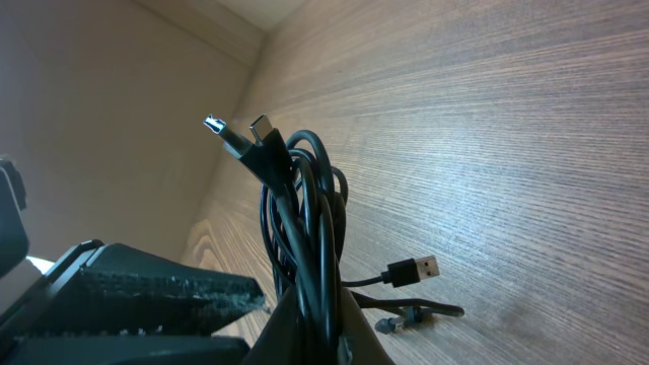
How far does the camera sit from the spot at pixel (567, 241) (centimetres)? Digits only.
19.0

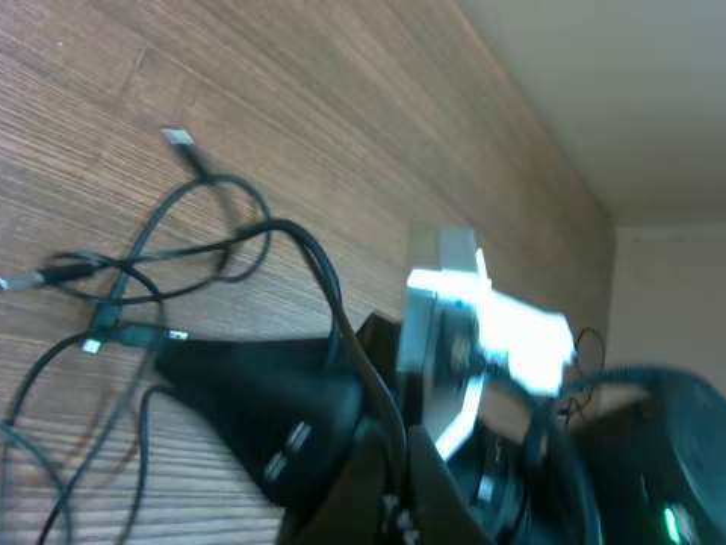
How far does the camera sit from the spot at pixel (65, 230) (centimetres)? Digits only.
27.9

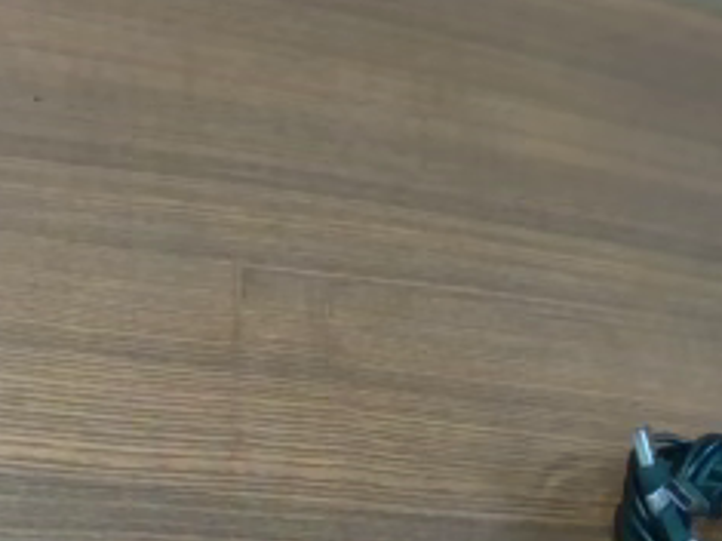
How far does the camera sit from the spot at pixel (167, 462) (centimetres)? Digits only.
32.9

